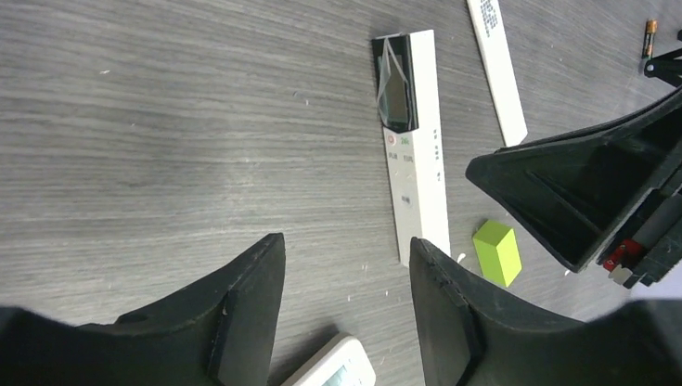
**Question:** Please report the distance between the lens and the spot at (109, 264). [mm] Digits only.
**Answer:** 173

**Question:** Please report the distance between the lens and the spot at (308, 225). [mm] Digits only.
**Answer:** 230

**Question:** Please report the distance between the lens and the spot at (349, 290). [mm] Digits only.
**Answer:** 260

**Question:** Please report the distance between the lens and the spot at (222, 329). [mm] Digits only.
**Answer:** 79

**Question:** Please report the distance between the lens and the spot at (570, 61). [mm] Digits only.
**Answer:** 370

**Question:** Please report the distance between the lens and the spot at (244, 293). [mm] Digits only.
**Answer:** 95

